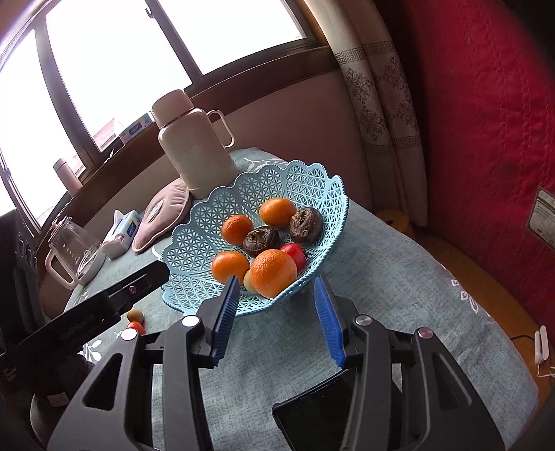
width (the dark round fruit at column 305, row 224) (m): 0.035
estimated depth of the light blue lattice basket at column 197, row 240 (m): 0.275
